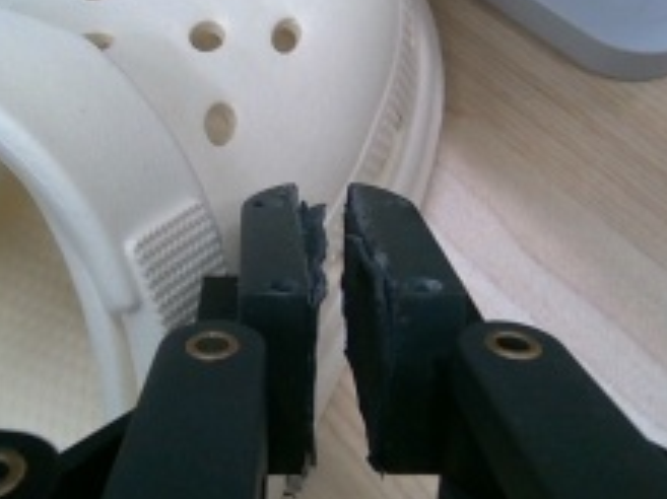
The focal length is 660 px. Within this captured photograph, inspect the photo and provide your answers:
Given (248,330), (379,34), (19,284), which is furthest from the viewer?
(19,284)

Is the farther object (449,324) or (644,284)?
(644,284)

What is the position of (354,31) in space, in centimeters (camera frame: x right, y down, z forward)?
(0.4, -4.8, 14.5)

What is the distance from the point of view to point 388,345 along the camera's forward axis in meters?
0.080

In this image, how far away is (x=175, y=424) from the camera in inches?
2.40

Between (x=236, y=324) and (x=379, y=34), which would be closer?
(x=236, y=324)

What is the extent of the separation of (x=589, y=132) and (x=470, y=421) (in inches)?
5.15

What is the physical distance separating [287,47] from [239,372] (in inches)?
3.67

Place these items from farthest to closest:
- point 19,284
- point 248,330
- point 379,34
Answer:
point 19,284 → point 379,34 → point 248,330

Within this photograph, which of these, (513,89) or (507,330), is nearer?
(507,330)

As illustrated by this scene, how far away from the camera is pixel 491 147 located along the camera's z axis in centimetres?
18.2

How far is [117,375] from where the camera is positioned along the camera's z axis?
92 mm

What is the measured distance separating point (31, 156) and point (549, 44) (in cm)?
15.4

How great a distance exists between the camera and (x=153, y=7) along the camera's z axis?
0.427ft

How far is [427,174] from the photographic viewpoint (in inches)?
7.00

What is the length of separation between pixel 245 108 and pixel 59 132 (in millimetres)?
49

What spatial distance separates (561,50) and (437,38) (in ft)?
0.112

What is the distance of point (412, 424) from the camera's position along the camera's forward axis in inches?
3.24

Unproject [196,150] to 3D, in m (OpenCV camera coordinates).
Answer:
(-0.024, -0.017, 0.112)

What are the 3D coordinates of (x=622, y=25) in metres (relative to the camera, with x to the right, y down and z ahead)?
(0.075, -0.059, 0.177)

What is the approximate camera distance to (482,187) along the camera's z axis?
0.587 feet

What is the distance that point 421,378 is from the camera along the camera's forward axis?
8.1cm

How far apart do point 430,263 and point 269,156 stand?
4.7cm
